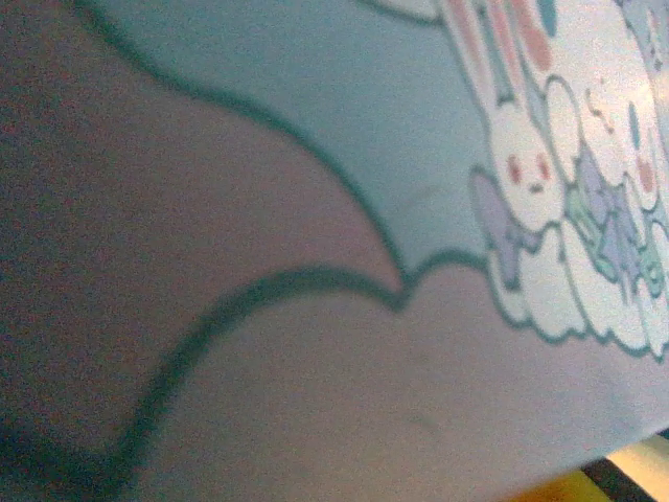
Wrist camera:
How far off is the spot at pixel (421, 412) from whoever took this picture, in centimetres? Digits only. -> 4.4
Need depth of the spot at pixel (0, 135) from the camera. Report lengths in centimetres. Digits only. -> 2.7
Measure how far the spot at pixel (421, 412) and the spot at pixel (0, 135) are from each other. Report lengths in centimetres. Digits only. -> 4.4
